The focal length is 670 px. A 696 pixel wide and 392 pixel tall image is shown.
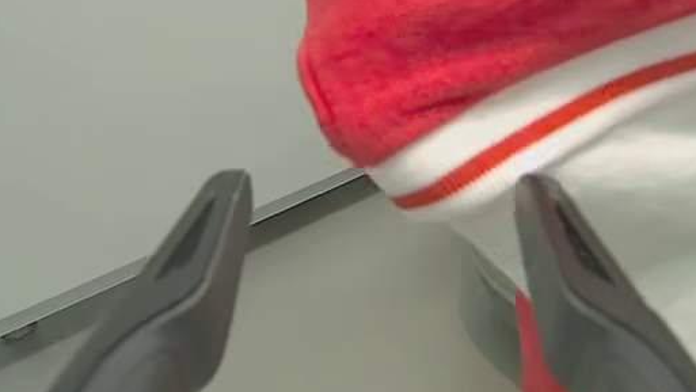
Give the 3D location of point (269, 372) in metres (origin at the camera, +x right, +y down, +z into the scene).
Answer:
(-0.080, 0.181, 0.695)

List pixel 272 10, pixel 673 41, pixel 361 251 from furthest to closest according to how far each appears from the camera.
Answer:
pixel 361 251, pixel 272 10, pixel 673 41

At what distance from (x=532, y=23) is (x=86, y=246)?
0.627 metres

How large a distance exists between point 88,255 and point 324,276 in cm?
26.9

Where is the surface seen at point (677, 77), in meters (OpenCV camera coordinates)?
(0.059, -0.021, 0.114)

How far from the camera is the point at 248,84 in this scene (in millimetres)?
681

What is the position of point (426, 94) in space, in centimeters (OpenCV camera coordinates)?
(1.4, -1.8, 11.3)

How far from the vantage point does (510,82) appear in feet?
0.374

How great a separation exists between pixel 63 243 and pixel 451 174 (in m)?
0.605

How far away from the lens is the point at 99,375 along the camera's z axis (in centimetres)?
6.9

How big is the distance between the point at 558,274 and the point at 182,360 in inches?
1.84

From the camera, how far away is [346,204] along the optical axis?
0.907 meters

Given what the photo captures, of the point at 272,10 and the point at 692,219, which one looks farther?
the point at 272,10

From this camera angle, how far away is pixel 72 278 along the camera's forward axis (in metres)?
0.672

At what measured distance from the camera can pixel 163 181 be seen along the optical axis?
0.678 metres

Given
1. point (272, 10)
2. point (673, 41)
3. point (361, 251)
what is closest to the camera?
point (673, 41)

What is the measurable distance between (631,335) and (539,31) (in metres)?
0.057

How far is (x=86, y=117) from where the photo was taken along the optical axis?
59.2 cm

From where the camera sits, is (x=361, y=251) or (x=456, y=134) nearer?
(x=456, y=134)

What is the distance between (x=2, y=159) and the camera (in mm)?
564

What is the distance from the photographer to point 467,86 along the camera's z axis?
113 mm

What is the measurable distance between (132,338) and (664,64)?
0.319 feet
